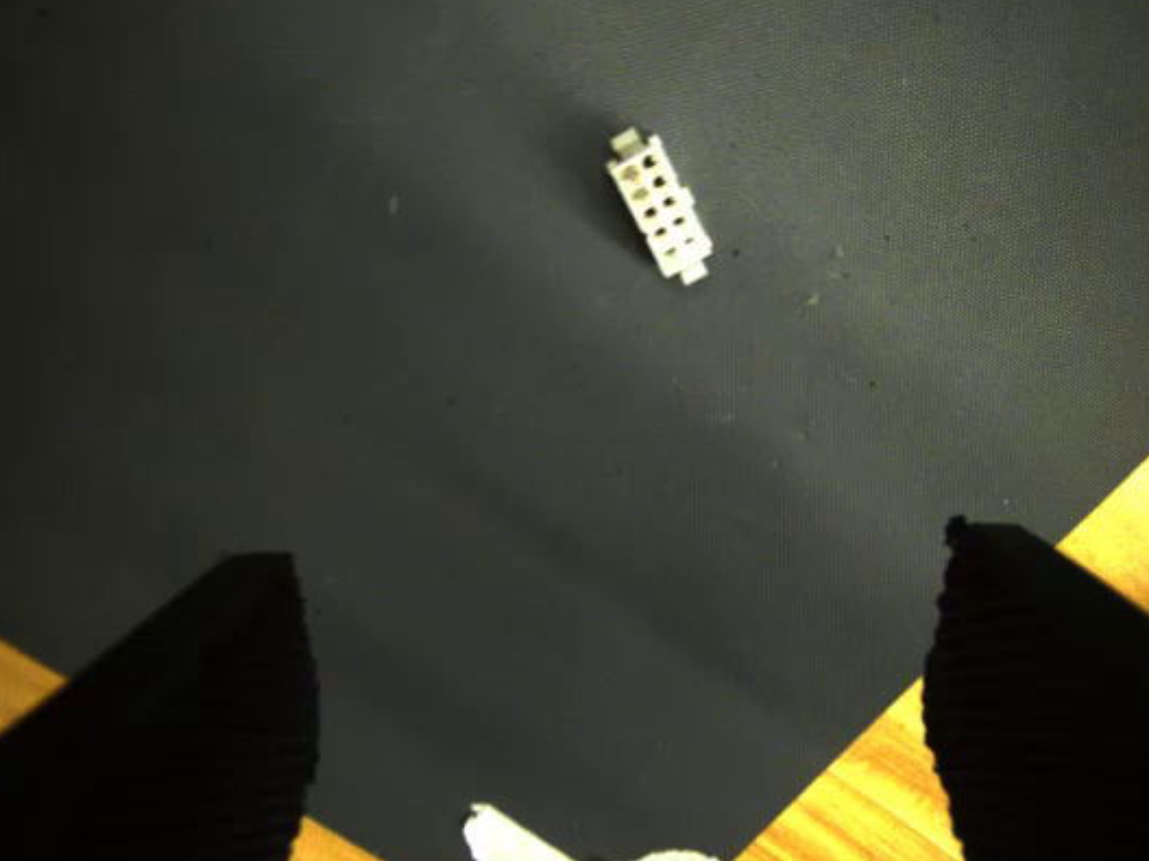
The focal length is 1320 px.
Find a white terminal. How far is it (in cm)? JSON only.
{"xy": [663, 208], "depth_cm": 22.9}
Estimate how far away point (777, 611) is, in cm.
26.4
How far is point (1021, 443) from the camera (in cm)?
25.1
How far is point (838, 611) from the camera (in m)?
0.26
